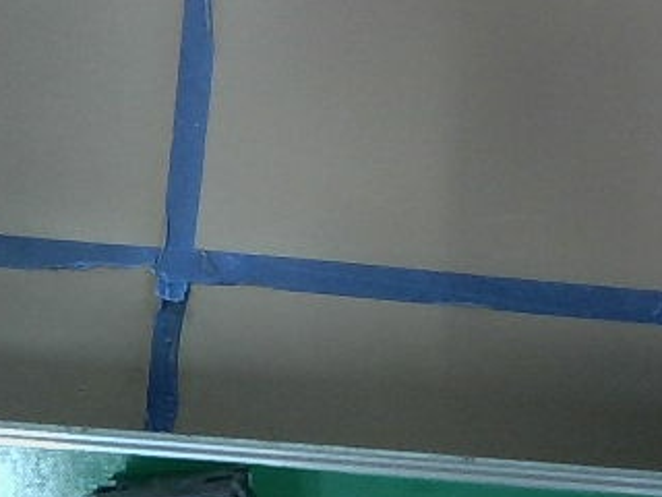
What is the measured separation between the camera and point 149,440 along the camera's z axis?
0.726ft

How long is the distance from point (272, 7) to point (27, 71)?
0.07m

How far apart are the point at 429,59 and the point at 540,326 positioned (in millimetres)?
86

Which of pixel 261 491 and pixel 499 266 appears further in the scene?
pixel 499 266

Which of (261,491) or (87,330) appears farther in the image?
(87,330)

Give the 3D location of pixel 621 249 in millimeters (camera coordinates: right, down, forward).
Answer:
(86, 1, 288)

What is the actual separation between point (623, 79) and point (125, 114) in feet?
0.48

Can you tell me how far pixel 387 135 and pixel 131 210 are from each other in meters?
0.08

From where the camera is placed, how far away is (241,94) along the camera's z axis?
291 millimetres

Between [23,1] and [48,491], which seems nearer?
[48,491]

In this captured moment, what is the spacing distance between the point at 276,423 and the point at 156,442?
0.233 ft

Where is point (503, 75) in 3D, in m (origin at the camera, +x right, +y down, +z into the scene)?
(0.051, -0.050, 0.290)

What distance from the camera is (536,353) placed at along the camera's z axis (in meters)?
0.29

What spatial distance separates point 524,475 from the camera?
0.22 meters

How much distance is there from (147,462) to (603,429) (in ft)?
0.46

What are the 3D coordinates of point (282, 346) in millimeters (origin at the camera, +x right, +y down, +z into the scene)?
(-15, 30, 288)

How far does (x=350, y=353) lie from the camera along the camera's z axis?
0.29 meters

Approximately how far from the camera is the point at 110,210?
0.29 m

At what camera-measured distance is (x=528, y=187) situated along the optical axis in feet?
0.95

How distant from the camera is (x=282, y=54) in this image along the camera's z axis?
0.29 meters

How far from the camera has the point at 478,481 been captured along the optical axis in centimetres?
21.8
